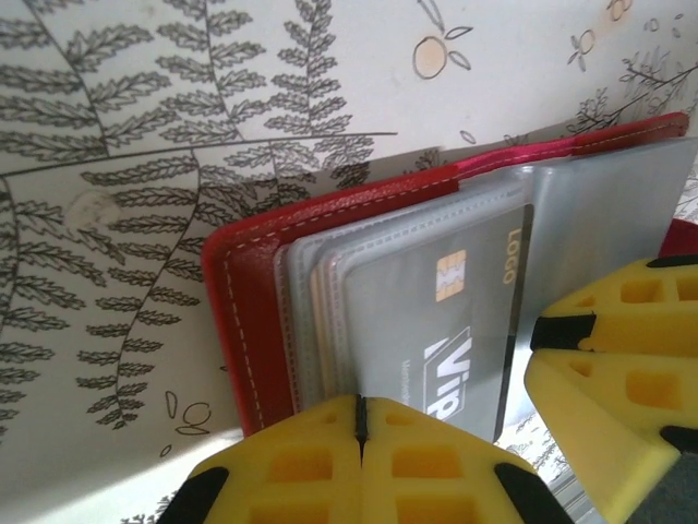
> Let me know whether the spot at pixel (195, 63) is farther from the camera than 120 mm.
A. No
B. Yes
A. No
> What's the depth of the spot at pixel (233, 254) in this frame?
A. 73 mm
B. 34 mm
A. 73 mm
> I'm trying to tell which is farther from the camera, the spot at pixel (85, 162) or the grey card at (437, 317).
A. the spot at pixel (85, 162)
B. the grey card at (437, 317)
B. the grey card at (437, 317)
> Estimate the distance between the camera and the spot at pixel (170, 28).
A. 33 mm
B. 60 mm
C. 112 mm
B. 60 mm
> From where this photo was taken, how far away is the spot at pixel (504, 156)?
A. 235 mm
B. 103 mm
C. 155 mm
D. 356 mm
B. 103 mm
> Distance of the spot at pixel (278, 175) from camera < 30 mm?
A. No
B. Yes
A. No
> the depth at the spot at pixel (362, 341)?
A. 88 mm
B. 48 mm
A. 88 mm
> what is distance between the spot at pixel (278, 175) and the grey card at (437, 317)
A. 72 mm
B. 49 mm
B. 49 mm
